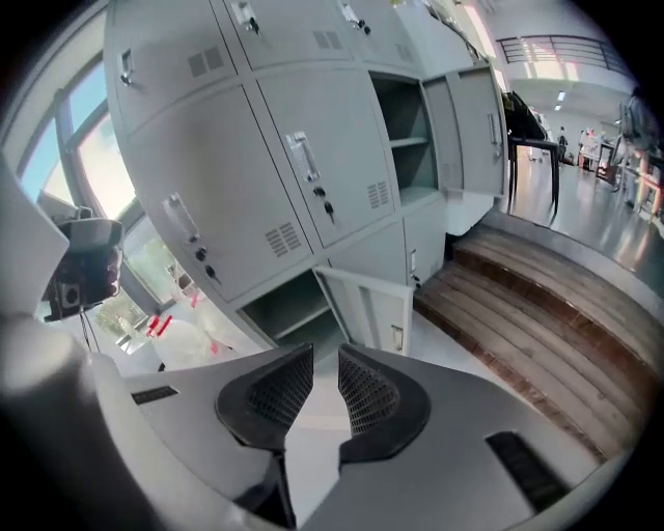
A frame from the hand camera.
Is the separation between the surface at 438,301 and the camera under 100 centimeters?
yep

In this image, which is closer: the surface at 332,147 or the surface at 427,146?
the surface at 332,147

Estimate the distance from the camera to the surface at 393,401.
5.2 centimeters

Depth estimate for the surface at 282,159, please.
28.8 centimeters

